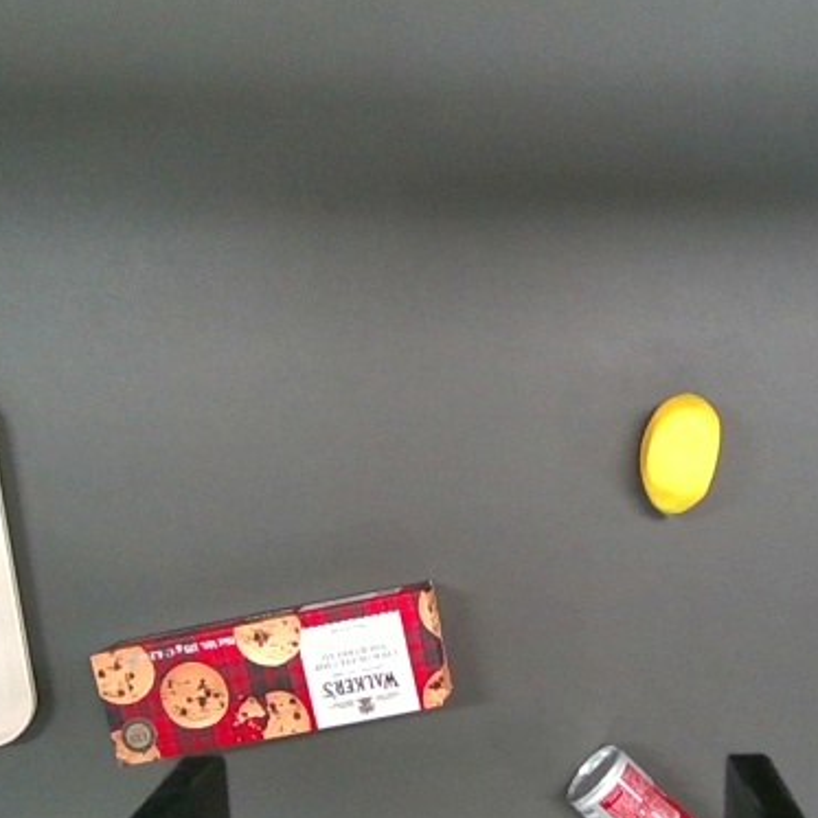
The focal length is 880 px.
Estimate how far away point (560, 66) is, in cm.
56.2
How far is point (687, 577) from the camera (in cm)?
59.7
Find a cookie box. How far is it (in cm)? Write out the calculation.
Pixel: (279, 674)
Edges: (106, 708), (441, 642)
Apparent size = √((441 − 106)² + (708 − 642)²) = 341 px
Real size ≈ 22.2 cm
Depth = focal length × real size ÷ apparent size = 880 × 22.2 ÷ 341 = 57.3 cm
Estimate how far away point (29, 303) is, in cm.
58.0
